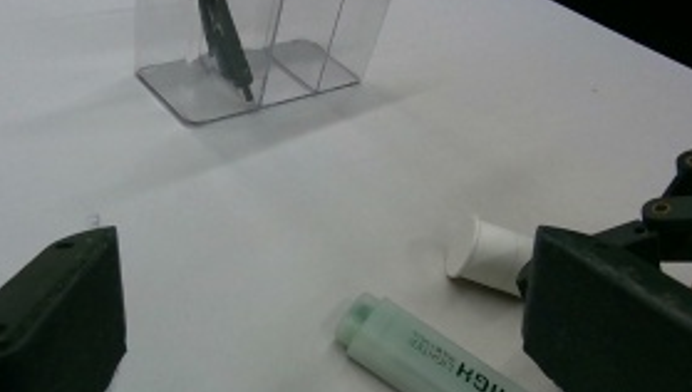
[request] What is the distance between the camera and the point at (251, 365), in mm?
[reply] 170 millimetres.
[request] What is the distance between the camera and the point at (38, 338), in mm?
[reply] 63 millimetres.
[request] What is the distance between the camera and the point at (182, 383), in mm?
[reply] 157 millimetres.
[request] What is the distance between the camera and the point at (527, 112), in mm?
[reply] 370 millimetres.
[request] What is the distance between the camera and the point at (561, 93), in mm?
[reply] 411 millimetres.
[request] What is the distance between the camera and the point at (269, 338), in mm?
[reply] 179 millimetres.
